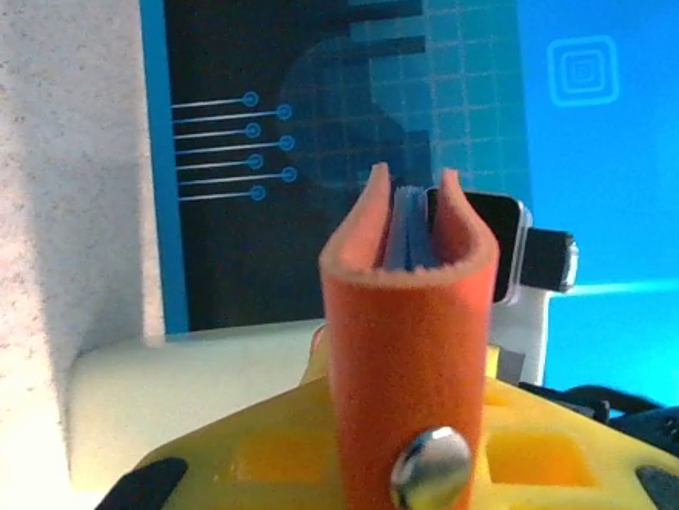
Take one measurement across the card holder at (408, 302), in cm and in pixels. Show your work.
Actual size ≈ 1.3 cm
Opposite edges: (330, 352), (484, 366)
Size in the image = √((484 − 330)² + (366 − 352)²) = 155 px
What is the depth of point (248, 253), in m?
0.71
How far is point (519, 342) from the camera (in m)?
0.21
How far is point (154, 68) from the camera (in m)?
0.71
